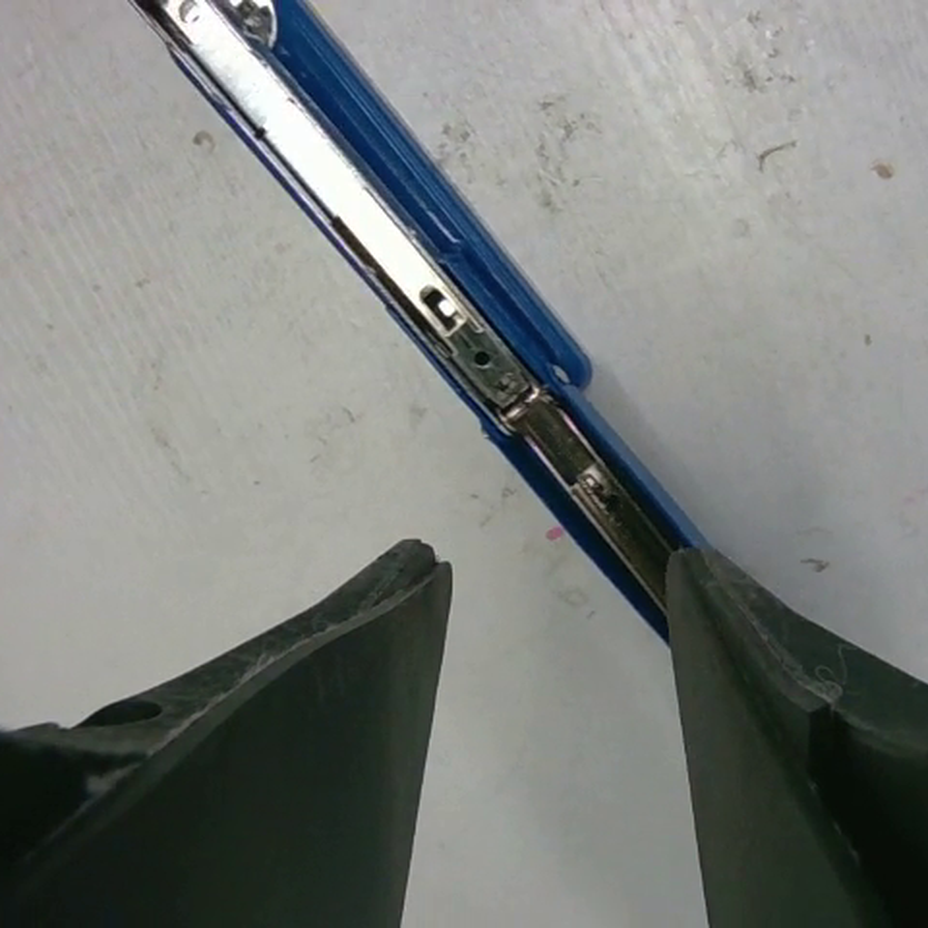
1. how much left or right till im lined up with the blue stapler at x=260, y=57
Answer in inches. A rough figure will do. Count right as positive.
-3
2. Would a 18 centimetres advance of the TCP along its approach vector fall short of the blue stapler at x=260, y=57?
No
